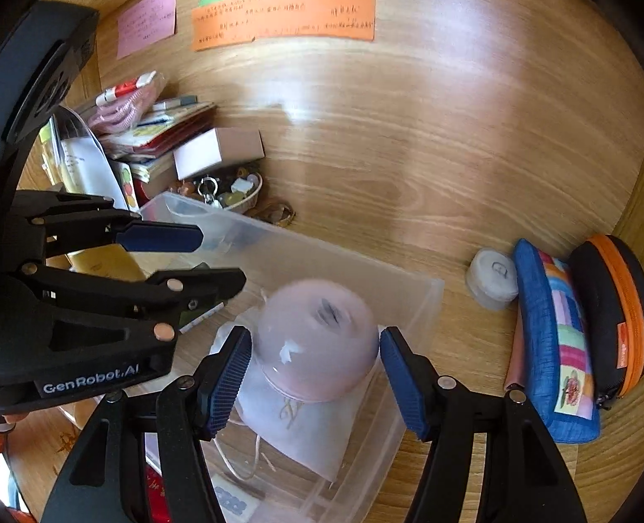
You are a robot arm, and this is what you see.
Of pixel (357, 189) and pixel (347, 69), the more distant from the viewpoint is pixel (357, 189).
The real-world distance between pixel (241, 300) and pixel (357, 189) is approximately 0.160 m.
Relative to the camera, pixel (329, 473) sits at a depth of 0.104 m.
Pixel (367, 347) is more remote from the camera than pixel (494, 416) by 0.048 m.
